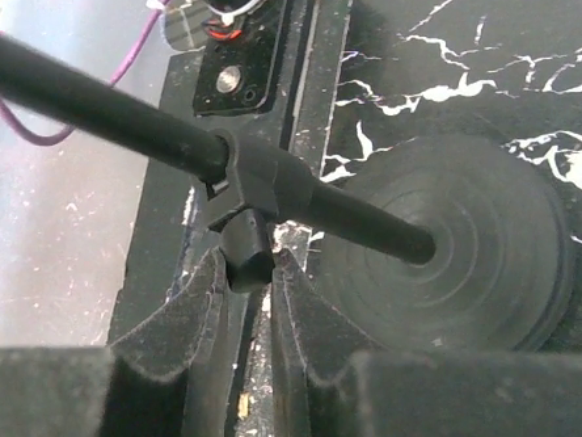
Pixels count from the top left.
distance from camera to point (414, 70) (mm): 282
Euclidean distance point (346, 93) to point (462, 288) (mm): 130
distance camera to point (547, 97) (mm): 241
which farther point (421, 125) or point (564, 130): point (421, 125)
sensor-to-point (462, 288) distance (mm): 243
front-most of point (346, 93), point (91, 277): point (346, 93)
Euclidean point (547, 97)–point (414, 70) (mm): 70
